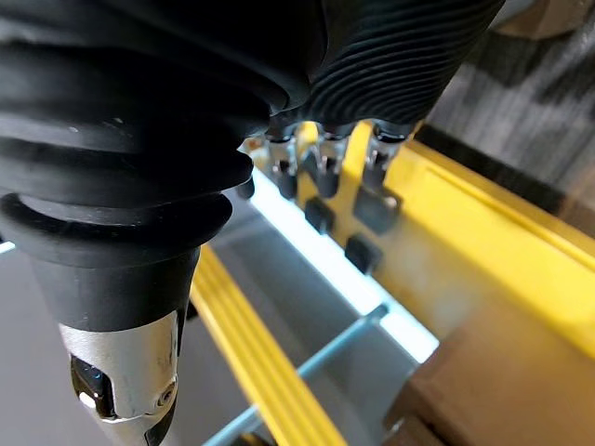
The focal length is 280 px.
pixel 559,158 depth value = 0.552 metres.
distance from camera to pixel 301,409 = 0.347 metres.
line length pixel 166,394 to pixel 582,91 = 0.746 metres.
closest between pixel 541,97 and pixel 231,330 = Pixel 231,330.
range to pixel 582,91 = 0.486 metres.
pixel 166,394 depth value = 0.090 metres.
